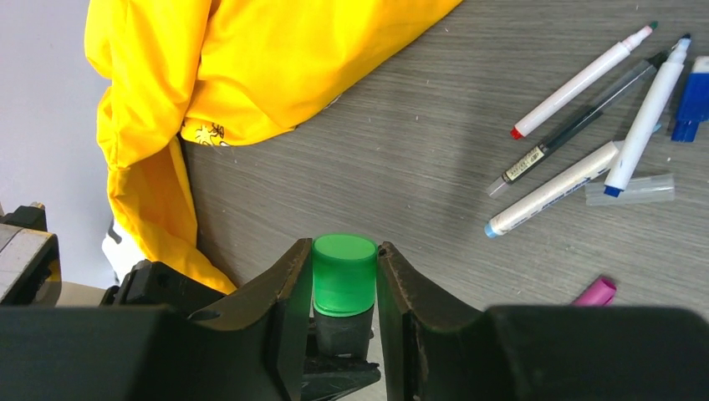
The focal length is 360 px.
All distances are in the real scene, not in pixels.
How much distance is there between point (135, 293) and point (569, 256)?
0.249 meters

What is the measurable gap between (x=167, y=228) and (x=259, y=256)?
135mm

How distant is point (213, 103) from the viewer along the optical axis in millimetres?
370

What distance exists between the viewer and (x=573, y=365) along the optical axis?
3.1 centimetres

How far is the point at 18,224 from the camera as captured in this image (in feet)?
0.433

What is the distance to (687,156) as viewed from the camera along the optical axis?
7.45 inches

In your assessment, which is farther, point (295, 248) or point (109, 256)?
point (109, 256)

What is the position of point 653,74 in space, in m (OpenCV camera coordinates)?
(0.161, -0.069, 0.190)

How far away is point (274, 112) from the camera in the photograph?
0.306 meters

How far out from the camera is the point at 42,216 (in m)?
0.139

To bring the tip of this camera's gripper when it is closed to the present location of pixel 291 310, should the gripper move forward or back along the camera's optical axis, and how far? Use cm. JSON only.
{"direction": "back", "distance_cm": 6.9}

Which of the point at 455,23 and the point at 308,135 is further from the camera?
the point at 308,135

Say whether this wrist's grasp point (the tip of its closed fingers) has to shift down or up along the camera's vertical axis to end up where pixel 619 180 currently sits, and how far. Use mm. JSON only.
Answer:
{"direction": "up", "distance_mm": 31}

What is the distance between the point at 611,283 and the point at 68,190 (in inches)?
30.23

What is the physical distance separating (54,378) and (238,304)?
2.08 inches

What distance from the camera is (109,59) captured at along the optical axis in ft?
1.249

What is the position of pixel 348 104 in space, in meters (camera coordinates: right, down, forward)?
(-0.002, -0.087, 0.310)

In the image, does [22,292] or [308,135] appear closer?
[22,292]

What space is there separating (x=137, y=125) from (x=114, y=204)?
96mm

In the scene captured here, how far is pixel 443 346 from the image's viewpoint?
0.047 m

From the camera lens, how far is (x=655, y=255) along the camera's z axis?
0.206 m

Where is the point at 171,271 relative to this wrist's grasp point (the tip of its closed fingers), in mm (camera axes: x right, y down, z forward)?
(-84, 14, 26)

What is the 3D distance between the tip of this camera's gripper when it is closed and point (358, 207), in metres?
0.179

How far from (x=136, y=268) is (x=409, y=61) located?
0.735ft

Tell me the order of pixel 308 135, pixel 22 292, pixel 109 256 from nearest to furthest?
pixel 22 292 → pixel 308 135 → pixel 109 256

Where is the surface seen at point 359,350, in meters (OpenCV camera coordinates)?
(0.005, 0.074, 0.183)

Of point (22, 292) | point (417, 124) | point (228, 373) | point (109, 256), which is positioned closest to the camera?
point (228, 373)
